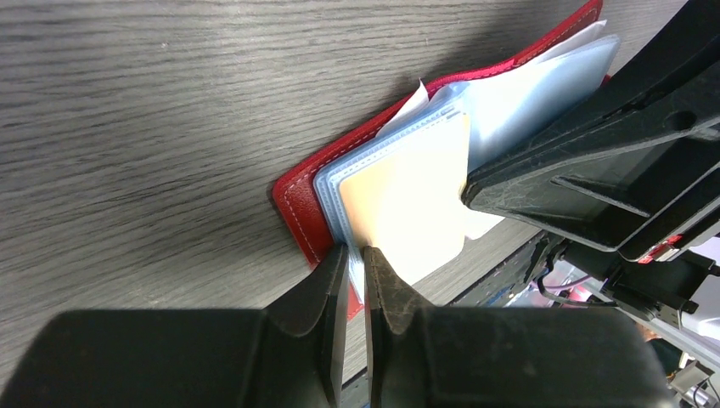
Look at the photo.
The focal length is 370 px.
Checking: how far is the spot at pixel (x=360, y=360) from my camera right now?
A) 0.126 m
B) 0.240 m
B) 0.240 m
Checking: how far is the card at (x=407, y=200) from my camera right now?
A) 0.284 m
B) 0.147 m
B) 0.147 m
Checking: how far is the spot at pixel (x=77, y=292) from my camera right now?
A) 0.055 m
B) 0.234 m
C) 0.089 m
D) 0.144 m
C) 0.089 m
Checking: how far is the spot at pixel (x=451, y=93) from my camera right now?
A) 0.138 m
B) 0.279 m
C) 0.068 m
A) 0.138 m
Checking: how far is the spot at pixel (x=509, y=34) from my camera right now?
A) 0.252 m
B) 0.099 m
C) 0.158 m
C) 0.158 m
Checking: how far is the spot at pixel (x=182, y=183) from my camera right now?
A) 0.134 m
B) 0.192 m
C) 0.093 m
C) 0.093 m
